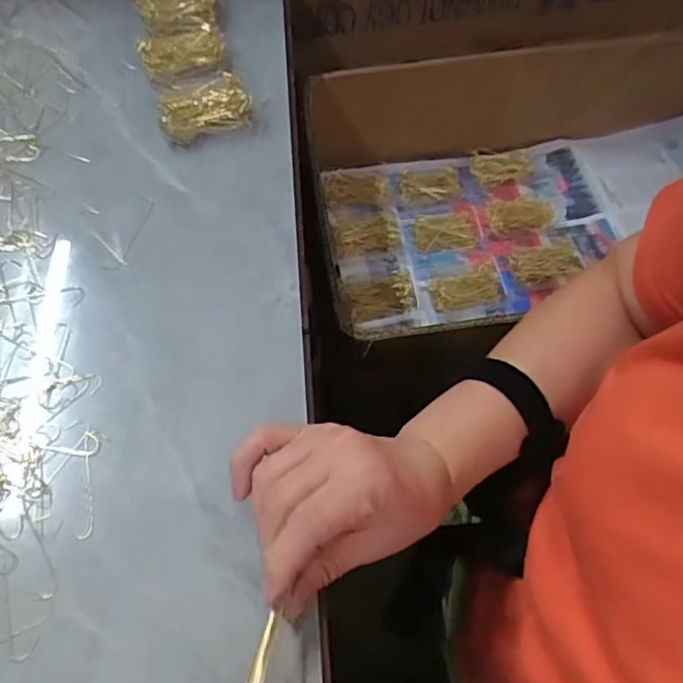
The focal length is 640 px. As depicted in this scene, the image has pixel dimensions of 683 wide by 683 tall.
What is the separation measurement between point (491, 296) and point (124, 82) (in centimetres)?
41.0

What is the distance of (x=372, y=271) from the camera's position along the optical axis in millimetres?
692

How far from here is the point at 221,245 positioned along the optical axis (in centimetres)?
45.6

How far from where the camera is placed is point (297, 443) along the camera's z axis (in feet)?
1.125

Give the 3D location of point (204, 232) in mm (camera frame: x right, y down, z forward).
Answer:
(-101, -80, 467)

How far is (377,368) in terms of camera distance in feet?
1.773

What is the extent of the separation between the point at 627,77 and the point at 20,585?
2.543 feet

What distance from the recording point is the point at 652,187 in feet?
2.546

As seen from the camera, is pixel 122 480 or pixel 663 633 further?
pixel 122 480

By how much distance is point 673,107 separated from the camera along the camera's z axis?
2.610ft

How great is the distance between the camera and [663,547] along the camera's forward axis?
0.837 ft

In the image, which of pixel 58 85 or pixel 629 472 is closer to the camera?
pixel 629 472

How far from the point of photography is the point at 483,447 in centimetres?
38.0

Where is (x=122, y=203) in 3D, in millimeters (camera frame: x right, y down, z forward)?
(-164, -103, 474)

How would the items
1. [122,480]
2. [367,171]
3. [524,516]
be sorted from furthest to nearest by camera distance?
[367,171], [524,516], [122,480]

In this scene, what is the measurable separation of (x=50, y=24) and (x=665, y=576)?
2.150 feet

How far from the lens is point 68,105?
54.0 centimetres

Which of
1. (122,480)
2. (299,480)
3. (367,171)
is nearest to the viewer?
(299,480)

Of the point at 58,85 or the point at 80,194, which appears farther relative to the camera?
the point at 58,85

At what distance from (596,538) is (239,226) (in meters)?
0.317

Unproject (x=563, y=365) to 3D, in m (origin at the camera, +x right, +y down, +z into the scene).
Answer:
(0.139, 0.015, 0.406)

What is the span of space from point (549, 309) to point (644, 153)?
0.487 m

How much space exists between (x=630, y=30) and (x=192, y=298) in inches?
29.37
